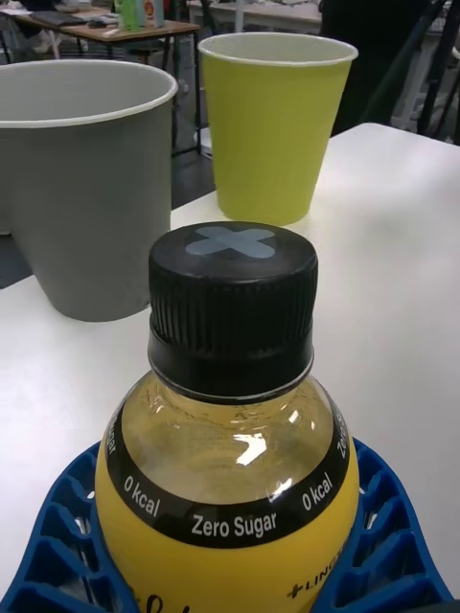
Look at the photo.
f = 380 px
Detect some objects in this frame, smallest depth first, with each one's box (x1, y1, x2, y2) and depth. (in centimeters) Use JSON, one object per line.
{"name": "gray paper cup", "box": [0, 59, 177, 321], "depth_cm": 28.7}
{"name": "yellow-green paper cup", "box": [199, 33, 357, 225], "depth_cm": 44.9}
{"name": "wooden desk", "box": [0, 9, 201, 155], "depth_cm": 176.7}
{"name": "wooden desk", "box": [189, 0, 321, 34], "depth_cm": 234.6}

